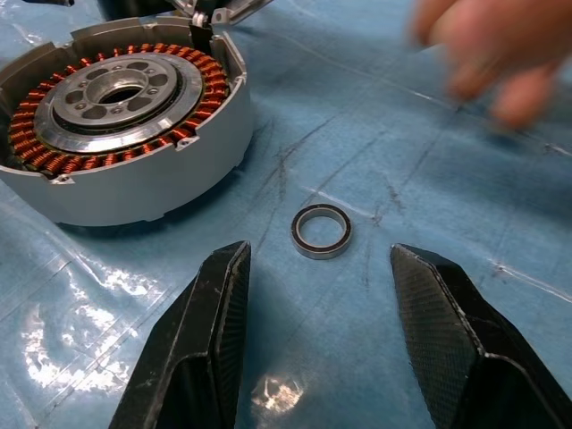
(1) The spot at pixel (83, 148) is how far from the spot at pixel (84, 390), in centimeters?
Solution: My estimate is 7 cm.
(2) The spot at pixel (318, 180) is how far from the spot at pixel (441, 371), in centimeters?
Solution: My estimate is 7 cm.
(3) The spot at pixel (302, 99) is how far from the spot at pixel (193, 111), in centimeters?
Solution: My estimate is 6 cm.
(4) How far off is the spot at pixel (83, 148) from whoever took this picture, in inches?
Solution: The depth is 4 in.
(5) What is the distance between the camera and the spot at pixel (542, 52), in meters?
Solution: Depth: 0.09 m.
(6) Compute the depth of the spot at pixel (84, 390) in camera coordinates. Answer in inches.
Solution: I'd say 4 in.
